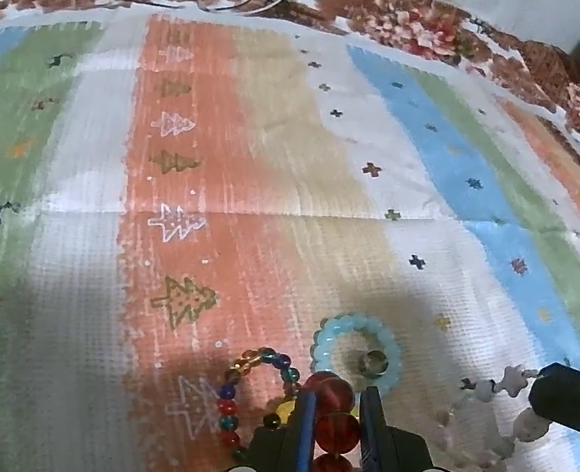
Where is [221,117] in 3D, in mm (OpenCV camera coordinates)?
(-72, -123, 406)

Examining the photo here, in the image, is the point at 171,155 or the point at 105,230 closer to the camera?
the point at 105,230

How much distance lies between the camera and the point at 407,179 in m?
0.422

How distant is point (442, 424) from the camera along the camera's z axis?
240 mm

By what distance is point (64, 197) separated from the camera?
281 mm

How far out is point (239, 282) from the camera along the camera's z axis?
0.905 feet

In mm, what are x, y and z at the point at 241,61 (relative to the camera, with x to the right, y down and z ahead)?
(-66, -228, 500)

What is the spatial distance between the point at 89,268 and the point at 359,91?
429 millimetres

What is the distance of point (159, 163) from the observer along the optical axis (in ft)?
1.098

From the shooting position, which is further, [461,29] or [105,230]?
[461,29]

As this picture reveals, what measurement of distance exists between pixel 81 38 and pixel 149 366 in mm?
465

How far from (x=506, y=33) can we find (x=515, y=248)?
943 mm

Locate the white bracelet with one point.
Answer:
[486, 427]

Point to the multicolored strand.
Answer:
(255,390)

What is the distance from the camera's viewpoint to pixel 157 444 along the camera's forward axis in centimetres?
18.7

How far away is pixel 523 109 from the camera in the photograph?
806 mm

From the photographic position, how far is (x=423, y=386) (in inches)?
10.16

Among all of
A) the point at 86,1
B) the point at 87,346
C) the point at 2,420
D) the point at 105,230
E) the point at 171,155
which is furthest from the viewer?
the point at 86,1

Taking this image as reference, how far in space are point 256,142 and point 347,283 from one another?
0.564 ft
